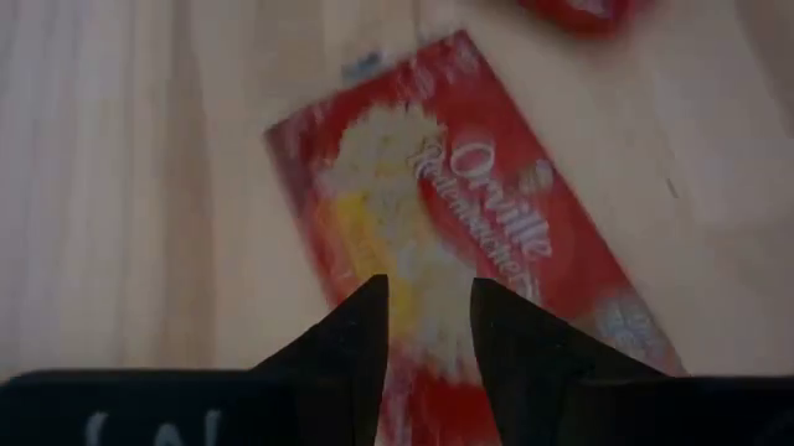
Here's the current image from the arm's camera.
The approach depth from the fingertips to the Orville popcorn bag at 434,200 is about 2.5 inches.
